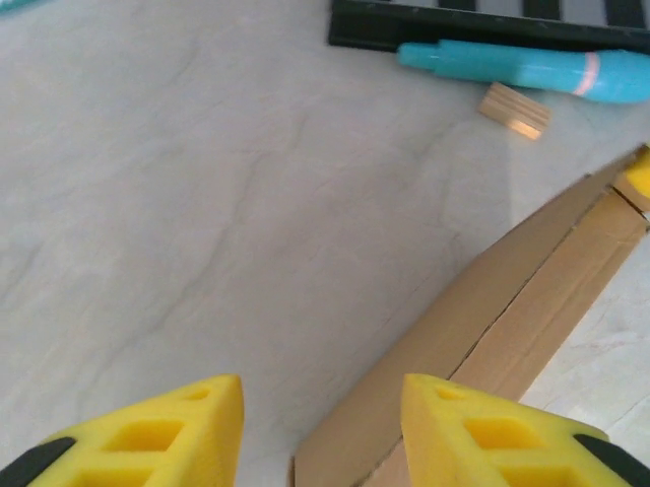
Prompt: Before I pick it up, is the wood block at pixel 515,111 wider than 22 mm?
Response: yes

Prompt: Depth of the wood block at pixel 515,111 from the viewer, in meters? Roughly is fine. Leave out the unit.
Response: 0.37

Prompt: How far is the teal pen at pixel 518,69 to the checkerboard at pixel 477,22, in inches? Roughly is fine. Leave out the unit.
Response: 2

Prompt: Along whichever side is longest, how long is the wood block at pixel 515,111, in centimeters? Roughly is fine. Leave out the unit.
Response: 6

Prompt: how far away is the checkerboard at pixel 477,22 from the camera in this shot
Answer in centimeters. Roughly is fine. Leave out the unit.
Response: 36

